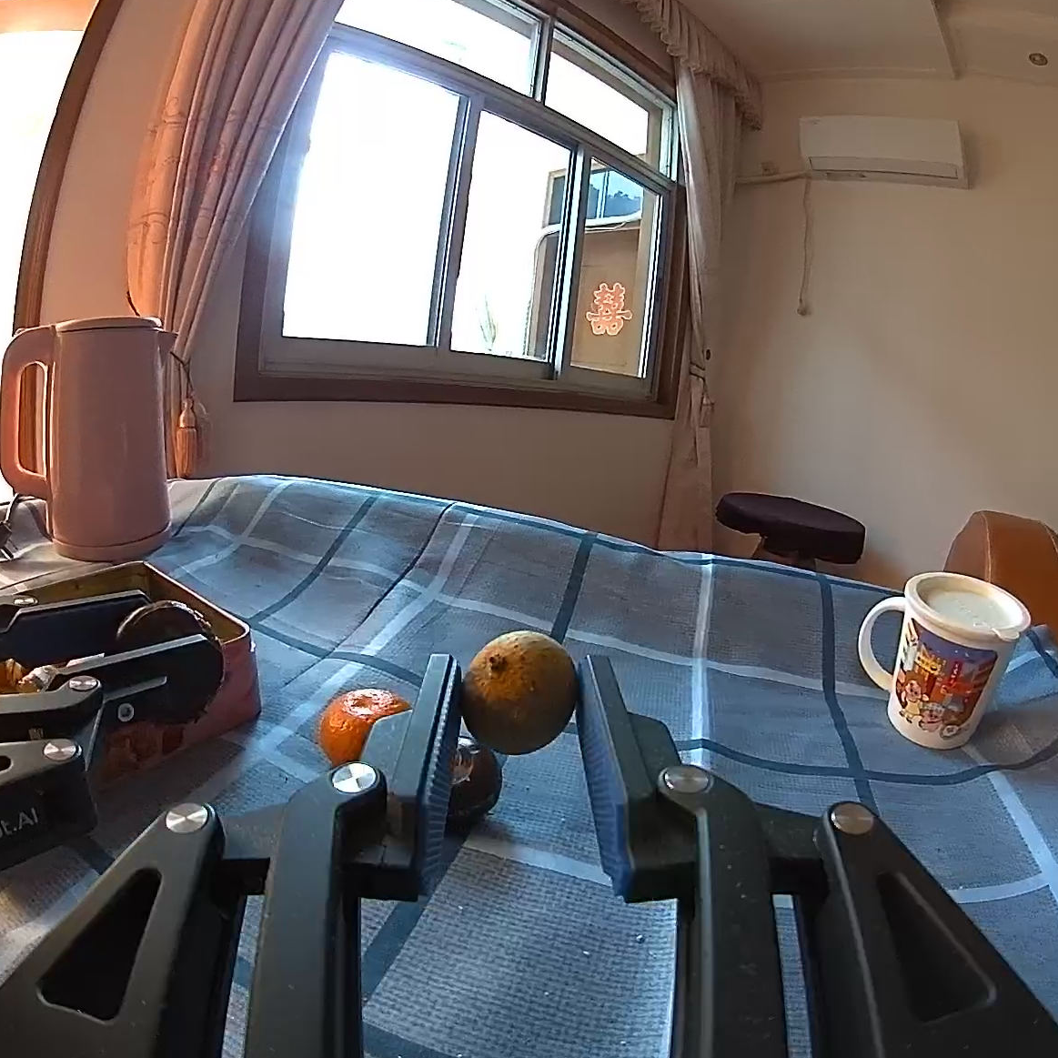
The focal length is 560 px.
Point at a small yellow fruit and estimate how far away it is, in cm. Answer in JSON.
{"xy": [518, 694], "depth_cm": 10.7}
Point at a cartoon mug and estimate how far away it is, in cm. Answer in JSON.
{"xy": [963, 624], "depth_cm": 24.9}
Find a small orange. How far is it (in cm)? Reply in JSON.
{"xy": [347, 719], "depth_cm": 23.2}
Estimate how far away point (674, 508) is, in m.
2.400
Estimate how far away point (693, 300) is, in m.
2.168
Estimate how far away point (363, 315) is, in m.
1.418
